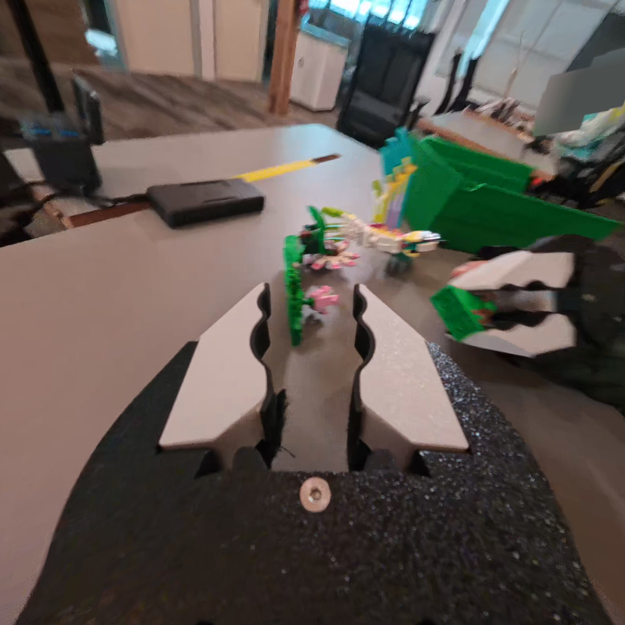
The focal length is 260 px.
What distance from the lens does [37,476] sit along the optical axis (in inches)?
5.33

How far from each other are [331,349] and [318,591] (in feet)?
0.651

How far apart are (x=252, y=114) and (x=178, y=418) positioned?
12.490ft

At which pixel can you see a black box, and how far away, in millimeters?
(206, 201), 306 millimeters

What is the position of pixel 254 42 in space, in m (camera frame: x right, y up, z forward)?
(-0.858, 3.970, 3.850)

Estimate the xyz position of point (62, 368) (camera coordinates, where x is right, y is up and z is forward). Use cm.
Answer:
(-16.3, -3.6, 17.1)

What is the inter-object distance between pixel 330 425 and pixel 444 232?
34.7 centimetres

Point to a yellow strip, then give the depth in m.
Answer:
(280, 169), 0.476 m

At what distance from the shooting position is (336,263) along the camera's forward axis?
11.32 inches

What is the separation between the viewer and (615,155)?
7.283 ft

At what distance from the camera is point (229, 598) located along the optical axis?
38 mm

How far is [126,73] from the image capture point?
9.458 ft

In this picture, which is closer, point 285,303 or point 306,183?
point 285,303

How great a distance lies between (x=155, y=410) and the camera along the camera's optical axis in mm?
69

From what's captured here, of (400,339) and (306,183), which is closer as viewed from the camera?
(400,339)

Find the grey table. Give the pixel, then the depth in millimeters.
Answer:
[135,287], 228 millimeters

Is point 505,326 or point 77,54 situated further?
point 77,54

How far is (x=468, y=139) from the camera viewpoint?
1434 millimetres

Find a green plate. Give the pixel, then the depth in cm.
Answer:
(293,297), 18.5 cm

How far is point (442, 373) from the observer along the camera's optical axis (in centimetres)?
8.1

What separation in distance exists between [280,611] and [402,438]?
3.9cm

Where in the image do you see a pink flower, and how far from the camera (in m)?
(323, 299), 0.236 m
